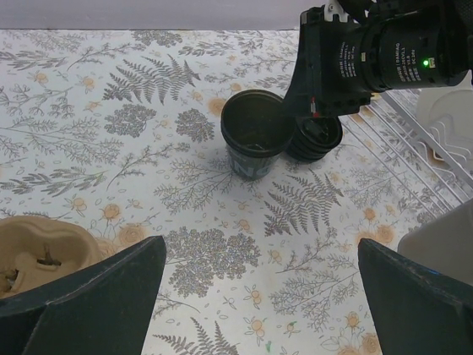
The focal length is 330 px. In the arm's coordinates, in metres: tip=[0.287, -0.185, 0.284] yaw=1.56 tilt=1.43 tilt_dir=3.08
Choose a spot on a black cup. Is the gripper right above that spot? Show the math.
Black cup: at (258, 131)
Going straight down, the gripper lands at: (182, 339)
Error right in the image ≈ 0.058 m
Error up in the image ≈ 0.255 m
Image right, in the arm's axes = (cos(yaw), sin(yaw)) = (cos(1.56), sin(1.56)) = (0.011, 1.000)
Image up, in the arm's axes = (-sin(yaw), cos(yaw)) = (-1.000, 0.011)
Move = error right × image right + error up × image up = 0.058 × (0.011, 1.000) + 0.255 × (-1.000, 0.011) = (-0.254, 0.061) m
Goal = tip + move = (0.287, -0.185) + (-0.254, 0.061) = (0.033, -0.124) m
Length of the move = √((-0.254)² + 0.061²) = 0.261 m
Lined up (within 0.02 m)? 0.261 ≥ 0.02, so no
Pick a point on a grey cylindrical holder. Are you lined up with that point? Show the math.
Grey cylindrical holder: at (459, 245)
Going straight down, the gripper lands at: (182, 339)
Error right in the image ≈ 0.312 m
Error up in the image ≈ 0.109 m
Image right, in the arm's axes = (cos(yaw), sin(yaw)) = (cos(1.56), sin(1.56)) = (0.011, 1.000)
Image up, in the arm's axes = (-sin(yaw), cos(yaw)) = (-1.000, 0.011)
Move = error right × image right + error up × image up = 0.312 × (0.011, 1.000) + 0.109 × (-1.000, 0.011) = (-0.106, 0.313) m
Goal = tip + move = (0.287, -0.185) + (-0.106, 0.313) = (0.181, 0.128) m
Length of the move = √((-0.106)² + 0.313²) = 0.330 m
Lined up (within 0.02 m)? 0.330 ≥ 0.02, so no
